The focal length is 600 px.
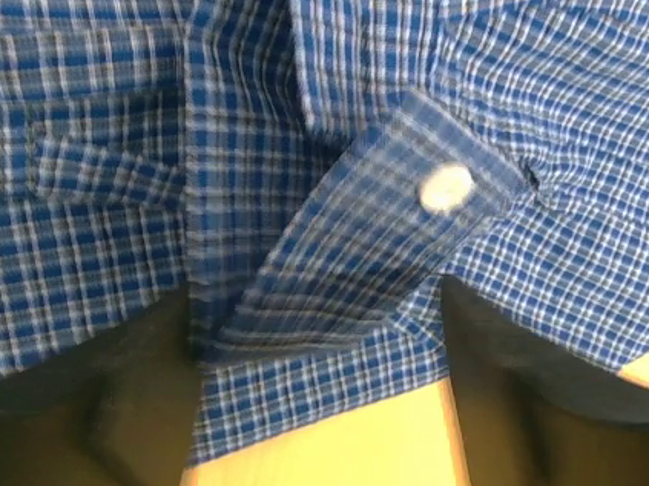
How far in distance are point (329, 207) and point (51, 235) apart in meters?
0.078

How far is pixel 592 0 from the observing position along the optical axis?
0.179m

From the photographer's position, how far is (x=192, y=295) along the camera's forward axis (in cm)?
13.0

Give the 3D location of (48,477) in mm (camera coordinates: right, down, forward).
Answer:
(-29, 25, 66)

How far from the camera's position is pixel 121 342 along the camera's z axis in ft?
0.326

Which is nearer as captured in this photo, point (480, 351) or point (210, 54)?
point (480, 351)

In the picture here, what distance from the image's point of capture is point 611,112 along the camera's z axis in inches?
8.02

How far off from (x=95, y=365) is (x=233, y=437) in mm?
111

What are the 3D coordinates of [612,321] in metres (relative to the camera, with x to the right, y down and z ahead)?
(0.113, 0.031, 0.231)

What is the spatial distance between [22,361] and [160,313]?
0.231 ft

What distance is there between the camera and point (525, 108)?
191mm

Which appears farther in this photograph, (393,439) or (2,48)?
(393,439)

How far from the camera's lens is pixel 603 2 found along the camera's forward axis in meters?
0.181

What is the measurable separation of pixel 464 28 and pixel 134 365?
133 mm

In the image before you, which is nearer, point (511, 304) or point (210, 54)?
point (210, 54)

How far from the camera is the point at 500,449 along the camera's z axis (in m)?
0.082

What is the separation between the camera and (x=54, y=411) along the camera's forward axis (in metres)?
0.069

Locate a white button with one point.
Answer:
[445,190]
